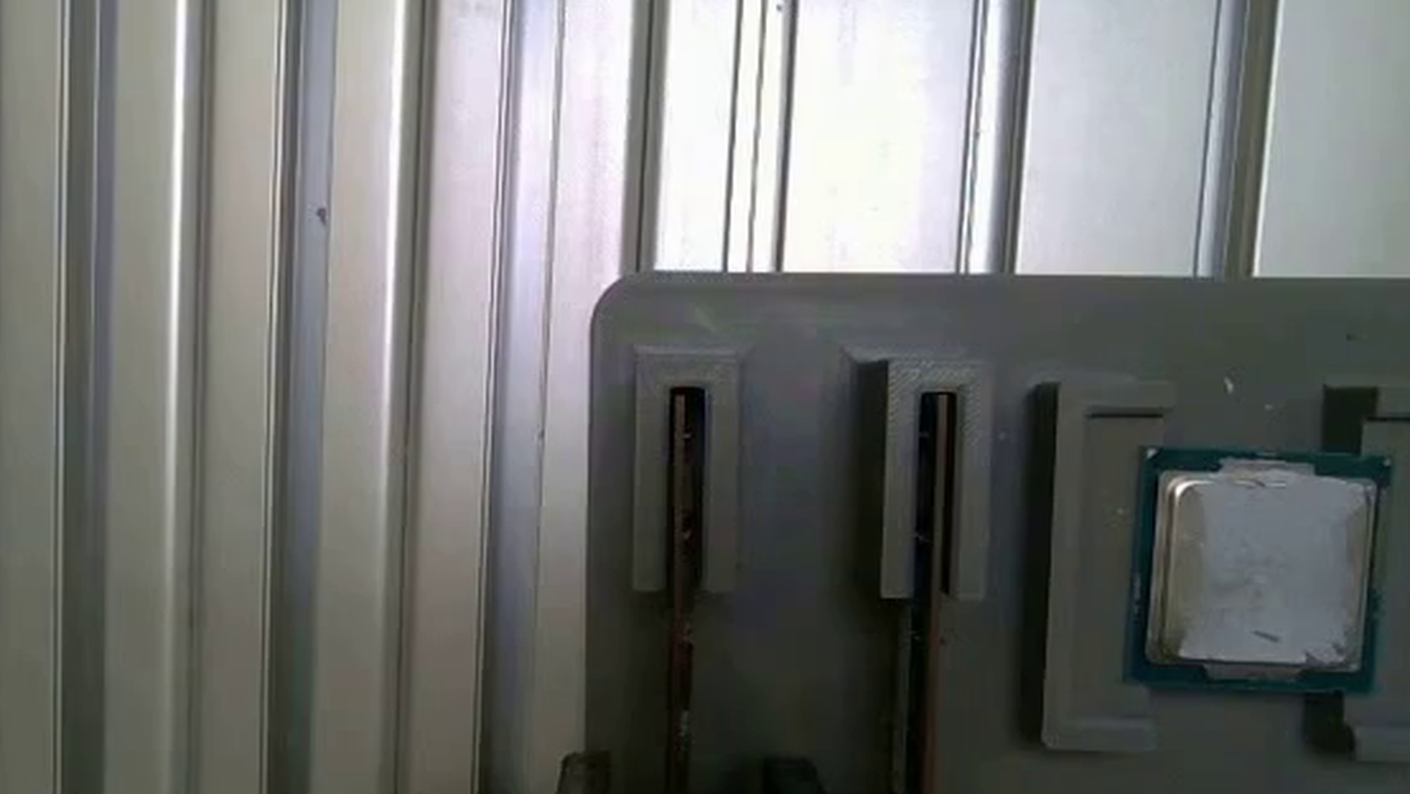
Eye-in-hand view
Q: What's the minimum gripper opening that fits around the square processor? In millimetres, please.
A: 35 millimetres
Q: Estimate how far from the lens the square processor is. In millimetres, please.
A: 151 millimetres
